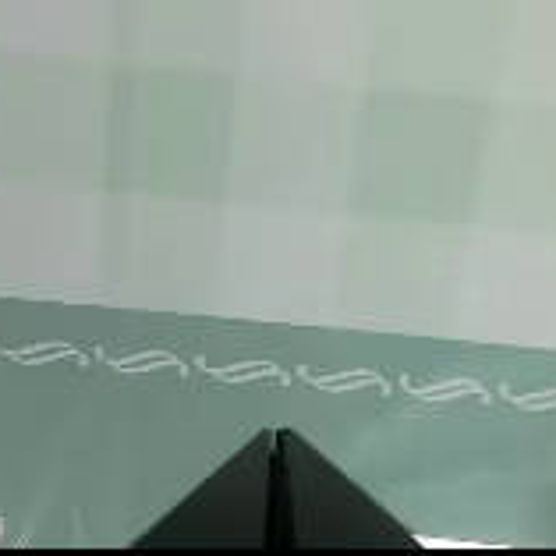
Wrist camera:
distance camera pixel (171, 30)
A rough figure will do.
26 cm
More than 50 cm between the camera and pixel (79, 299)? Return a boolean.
false
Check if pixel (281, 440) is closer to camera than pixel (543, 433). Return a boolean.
true
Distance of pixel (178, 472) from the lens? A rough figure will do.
31 cm
